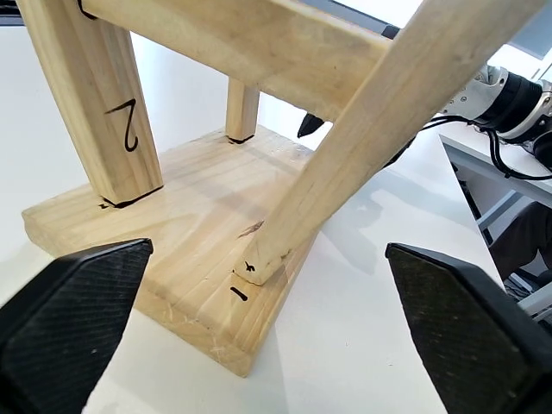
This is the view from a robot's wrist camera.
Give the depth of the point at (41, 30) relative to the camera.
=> approx. 10.2 cm
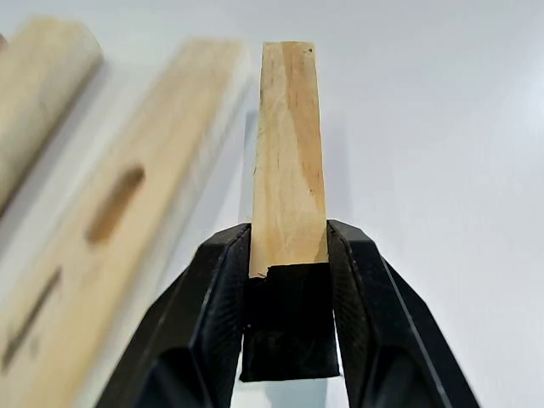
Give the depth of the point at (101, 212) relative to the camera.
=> approx. 11.1 cm
